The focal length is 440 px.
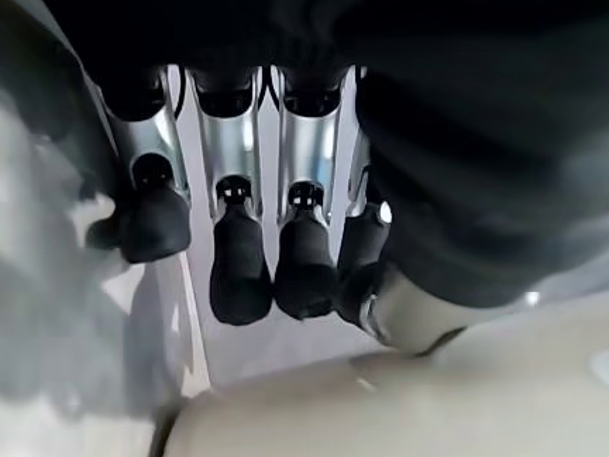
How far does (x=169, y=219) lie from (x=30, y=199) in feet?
0.12

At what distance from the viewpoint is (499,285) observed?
0.260 ft

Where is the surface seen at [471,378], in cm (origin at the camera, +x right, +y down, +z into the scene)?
(5.1, 4.6, 13.6)

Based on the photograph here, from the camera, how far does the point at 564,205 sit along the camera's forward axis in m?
0.06

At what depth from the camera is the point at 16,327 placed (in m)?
0.08

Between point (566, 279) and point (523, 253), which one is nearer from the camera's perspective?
point (523, 253)

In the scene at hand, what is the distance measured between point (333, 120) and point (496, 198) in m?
0.07

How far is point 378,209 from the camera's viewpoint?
135 millimetres

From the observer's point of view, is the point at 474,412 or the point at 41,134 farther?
the point at 474,412

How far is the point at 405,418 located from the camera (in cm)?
12.7

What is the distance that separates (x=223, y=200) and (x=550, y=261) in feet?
0.32

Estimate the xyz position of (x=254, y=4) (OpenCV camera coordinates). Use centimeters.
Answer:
(-0.8, -3.5, 7.0)

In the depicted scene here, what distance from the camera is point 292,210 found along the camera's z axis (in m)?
0.14

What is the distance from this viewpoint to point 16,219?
83 millimetres

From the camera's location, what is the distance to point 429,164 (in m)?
0.07

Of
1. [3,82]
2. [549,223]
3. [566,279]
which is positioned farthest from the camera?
[566,279]

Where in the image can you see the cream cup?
(448, 452)

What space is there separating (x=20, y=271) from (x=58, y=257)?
14 mm
